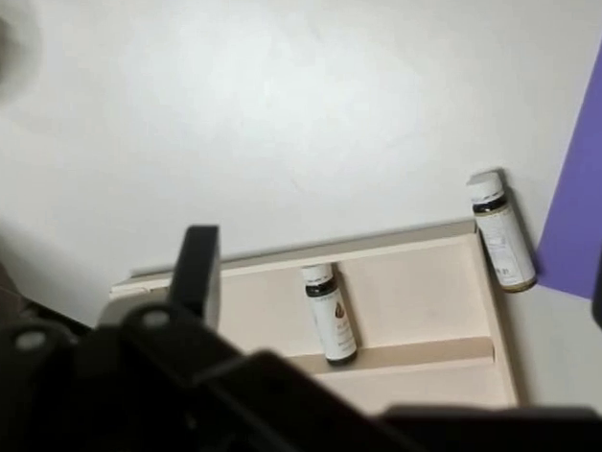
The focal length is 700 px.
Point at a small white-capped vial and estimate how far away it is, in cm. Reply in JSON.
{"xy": [504, 242], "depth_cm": 45.4}
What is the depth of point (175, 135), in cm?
52.9
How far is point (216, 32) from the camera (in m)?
0.496
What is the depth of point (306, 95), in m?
0.489
